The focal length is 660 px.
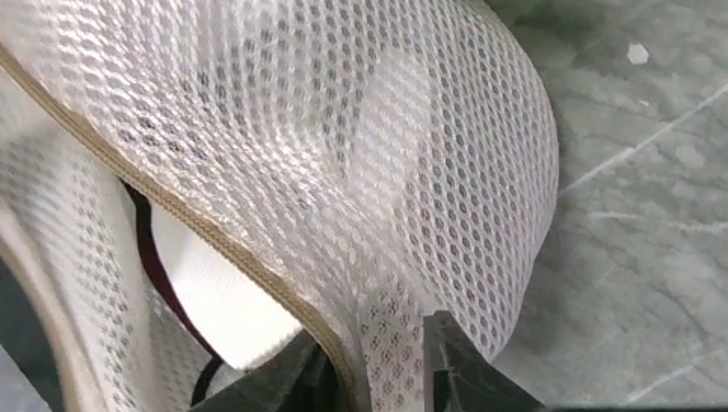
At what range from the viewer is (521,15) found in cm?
24.6

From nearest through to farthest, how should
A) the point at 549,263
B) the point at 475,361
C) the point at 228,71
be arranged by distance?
the point at 475,361 < the point at 228,71 < the point at 549,263

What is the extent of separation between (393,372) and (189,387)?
0.07 metres

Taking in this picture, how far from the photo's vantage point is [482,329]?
18.1 centimetres

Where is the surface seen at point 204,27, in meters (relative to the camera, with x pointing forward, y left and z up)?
(0.154, 0.036, 0.040)

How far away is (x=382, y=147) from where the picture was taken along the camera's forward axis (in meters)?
0.17

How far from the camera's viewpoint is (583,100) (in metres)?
0.23

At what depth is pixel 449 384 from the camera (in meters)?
0.10

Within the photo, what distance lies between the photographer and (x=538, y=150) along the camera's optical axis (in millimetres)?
218

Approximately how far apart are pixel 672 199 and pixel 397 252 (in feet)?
0.37

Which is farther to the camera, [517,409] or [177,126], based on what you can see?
[177,126]

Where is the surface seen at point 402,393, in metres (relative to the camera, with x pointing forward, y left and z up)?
(0.155, -0.009, -0.045)

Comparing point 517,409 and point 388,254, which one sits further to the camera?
point 388,254

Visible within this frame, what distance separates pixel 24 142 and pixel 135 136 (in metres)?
0.06

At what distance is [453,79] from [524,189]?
0.04 meters

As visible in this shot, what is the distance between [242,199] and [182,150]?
16 mm

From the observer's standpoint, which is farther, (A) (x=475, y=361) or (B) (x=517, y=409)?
(A) (x=475, y=361)

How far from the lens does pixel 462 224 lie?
7.23 inches

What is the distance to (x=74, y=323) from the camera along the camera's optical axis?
0.586 ft

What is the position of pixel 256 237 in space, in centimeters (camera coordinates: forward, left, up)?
(12.7, 2.0, -0.6)

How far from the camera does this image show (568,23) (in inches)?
9.31

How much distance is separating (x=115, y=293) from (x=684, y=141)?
185mm

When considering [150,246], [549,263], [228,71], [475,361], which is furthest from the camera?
[549,263]
